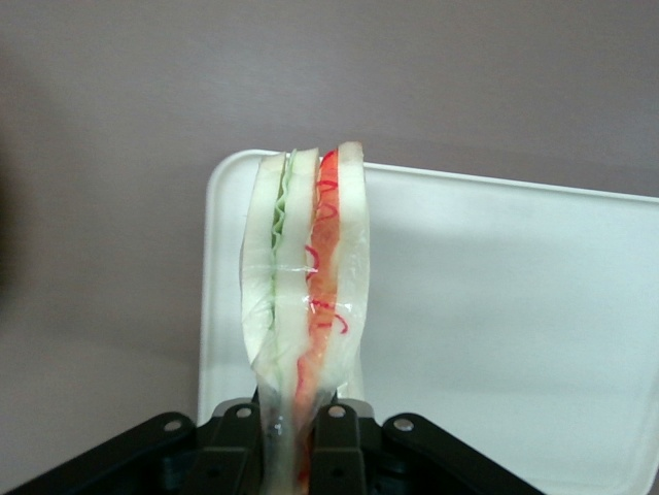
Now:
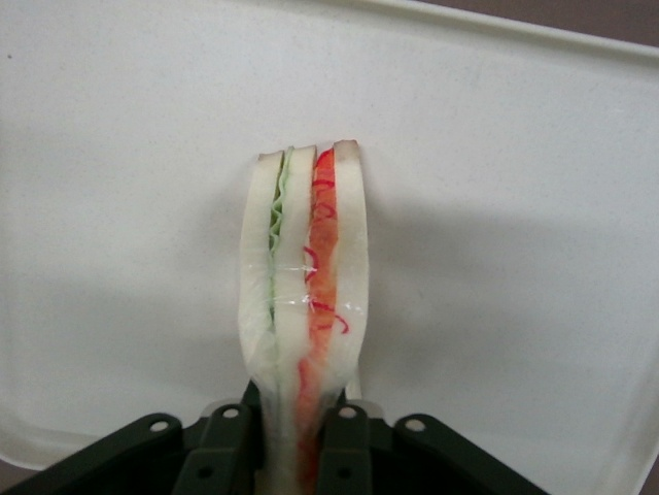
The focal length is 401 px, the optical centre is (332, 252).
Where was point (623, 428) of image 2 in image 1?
[642, 427]
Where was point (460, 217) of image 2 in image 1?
[524, 293]
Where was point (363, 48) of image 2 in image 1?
[462, 199]
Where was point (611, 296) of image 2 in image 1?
[625, 337]
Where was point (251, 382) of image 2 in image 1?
on the gripper
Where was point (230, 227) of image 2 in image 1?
[377, 308]
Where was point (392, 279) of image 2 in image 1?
[481, 335]
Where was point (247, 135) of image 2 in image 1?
[390, 252]
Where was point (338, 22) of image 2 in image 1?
[447, 185]
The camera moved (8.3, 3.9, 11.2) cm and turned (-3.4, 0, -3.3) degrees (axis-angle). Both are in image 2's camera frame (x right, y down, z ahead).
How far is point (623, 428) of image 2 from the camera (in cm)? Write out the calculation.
Match in image 1: (642, 427)
Lens distortion: small
With the camera's turn undone = (642, 427) rotated by (3.4, 0, 3.3) degrees = (625, 416)
Parallax in y = 416 − 428 = -12 px
Pixels from centre = 416 − 252 = 164 px
Depth = (focal length × move down − pixels from centre × move ahead) / parallax = (401 × 3.9 − 164 × 11.2) / (-12) = (1563.9 − 1836.8) / (-12) = -272.9 / (-12) = 22.7 cm
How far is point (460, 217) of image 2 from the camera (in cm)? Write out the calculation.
Match in image 1: (524, 293)
Lens distortion: small
With the camera's turn undone = (524, 293) rotated by (3.4, 0, 3.3) degrees = (521, 280)
Parallax in y = 280 − 217 = 63 px
Pixels from centre = 280 − 252 = 28 px
Depth = (focal length × move down − pixels from centre × move ahead) / parallax = (401 × 3.9 − 28 × 11.2) / 63 = (1563.9 − 313.6) / 63 = 1250.3 / 63 = 19.8 cm
